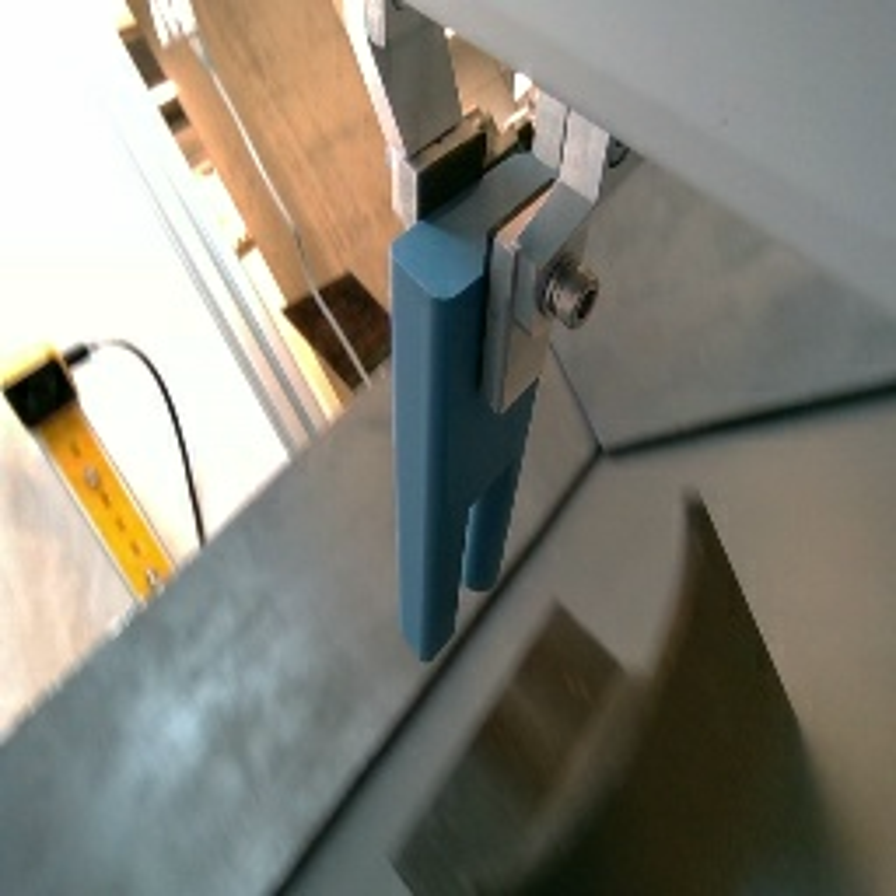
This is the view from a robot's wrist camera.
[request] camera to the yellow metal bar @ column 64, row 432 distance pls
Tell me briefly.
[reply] About 45.5 cm.
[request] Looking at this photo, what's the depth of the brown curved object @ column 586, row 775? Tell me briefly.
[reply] About 23.1 cm.
